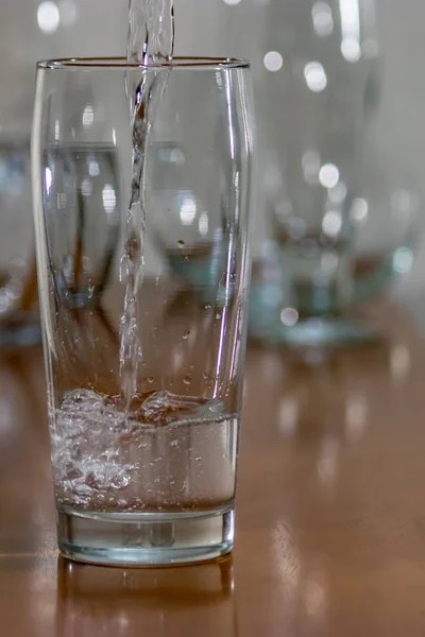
Q1. Depth to the clear glass tumbler at [172, 322], please.
A1. 574 millimeters or so.

Q2. Find the depth of the glass rim at [134, 66].
A2. The depth is 564 millimeters.

Q3. distance from camera to the glass base at [145, 536]?
A3. 574 millimeters, roughly.

Q4. How far does the surface at [129, 447] lie from the point of view of this shot?
A4. The camera is 568 millimeters from the surface at [129, 447].

Q5. Distance of the surface at [92, 459] from camera < 300 millimeters? True or false?
A5. false

